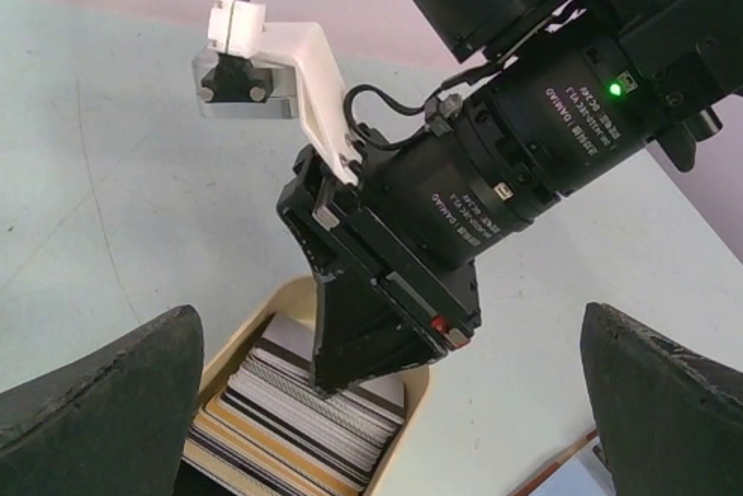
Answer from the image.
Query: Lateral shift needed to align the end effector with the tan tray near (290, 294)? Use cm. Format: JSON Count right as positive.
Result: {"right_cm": -6.0}
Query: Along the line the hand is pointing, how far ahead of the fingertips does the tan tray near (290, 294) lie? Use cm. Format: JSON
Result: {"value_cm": 13.4}
